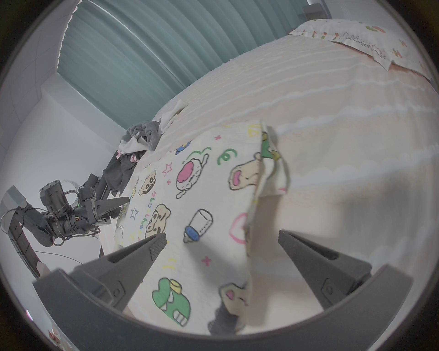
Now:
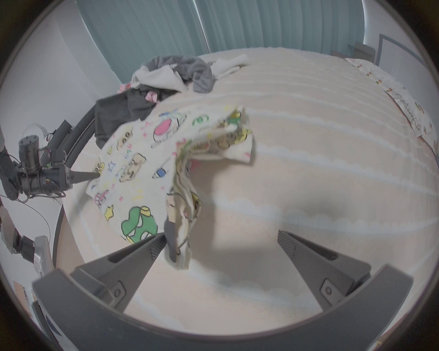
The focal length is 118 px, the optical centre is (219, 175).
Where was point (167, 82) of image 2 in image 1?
[137, 147]
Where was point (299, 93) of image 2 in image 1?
[189, 130]
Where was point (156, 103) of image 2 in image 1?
[136, 162]
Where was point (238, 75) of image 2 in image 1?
[172, 125]
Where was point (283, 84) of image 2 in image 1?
[186, 124]
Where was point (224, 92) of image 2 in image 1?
[158, 149]
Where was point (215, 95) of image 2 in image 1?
[154, 152]
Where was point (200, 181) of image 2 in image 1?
hidden
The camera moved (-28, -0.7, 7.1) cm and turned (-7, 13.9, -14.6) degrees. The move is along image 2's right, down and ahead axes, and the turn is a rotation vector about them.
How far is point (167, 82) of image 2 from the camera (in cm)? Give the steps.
Match in image 1: (137, 147)
Lens distortion: too large to triangulate
Estimated depth ~ 28.1 cm
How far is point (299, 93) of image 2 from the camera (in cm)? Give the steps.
Match in image 1: (189, 130)
Lens distortion: too large to triangulate
Estimated depth ~ 18.9 cm
